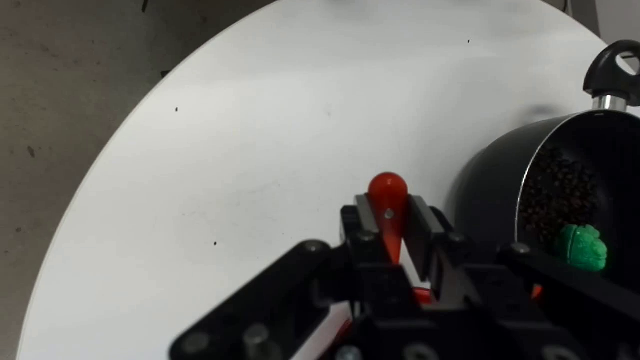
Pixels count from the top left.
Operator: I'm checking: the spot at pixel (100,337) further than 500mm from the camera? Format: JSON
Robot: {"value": false}
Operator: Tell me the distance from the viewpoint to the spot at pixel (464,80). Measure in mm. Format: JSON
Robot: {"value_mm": 427}
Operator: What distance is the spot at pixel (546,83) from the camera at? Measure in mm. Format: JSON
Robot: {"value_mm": 461}
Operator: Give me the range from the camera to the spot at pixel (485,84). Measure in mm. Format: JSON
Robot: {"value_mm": 435}
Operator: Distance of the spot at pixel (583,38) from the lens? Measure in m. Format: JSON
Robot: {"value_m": 0.483}
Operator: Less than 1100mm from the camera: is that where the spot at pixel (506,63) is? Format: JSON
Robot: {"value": true}
